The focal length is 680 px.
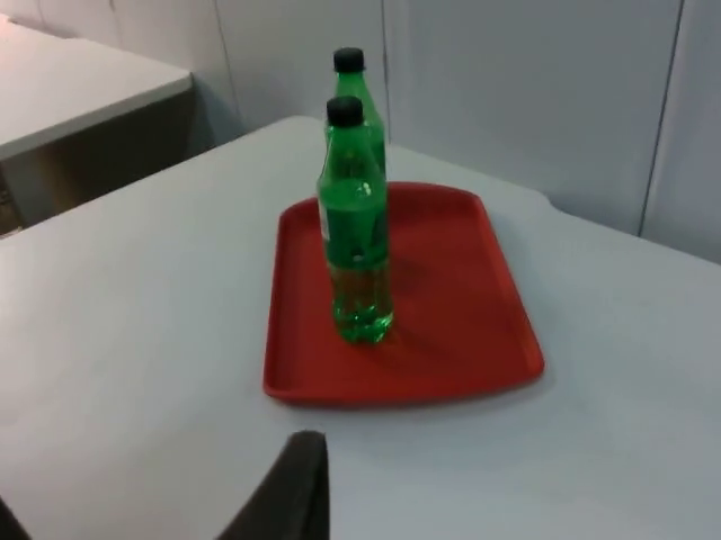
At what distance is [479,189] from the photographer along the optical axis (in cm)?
91.1

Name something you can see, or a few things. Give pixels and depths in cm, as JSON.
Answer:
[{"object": "tray", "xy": [451, 293], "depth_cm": 72.9}]

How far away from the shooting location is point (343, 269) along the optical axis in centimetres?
62.3

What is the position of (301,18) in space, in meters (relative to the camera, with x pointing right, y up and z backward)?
(-0.088, 0.416, -1.057)

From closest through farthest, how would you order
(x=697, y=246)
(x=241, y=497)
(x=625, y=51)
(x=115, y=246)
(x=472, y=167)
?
(x=241, y=497) < (x=625, y=51) < (x=697, y=246) < (x=115, y=246) < (x=472, y=167)

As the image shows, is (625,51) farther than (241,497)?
Yes

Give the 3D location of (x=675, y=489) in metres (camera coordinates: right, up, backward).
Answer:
(0.235, -0.149, -0.516)

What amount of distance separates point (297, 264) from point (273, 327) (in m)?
0.128

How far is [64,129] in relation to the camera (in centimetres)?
123.3

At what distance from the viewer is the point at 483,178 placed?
3.070 ft

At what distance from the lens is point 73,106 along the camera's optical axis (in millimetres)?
1281

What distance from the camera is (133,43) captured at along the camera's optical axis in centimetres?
148.5

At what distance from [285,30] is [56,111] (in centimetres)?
47.4

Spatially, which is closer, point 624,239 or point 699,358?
point 699,358

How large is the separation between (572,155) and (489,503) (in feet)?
1.572

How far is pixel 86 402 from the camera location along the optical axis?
0.643 meters

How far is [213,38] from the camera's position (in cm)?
126.0

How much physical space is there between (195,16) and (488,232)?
0.781m
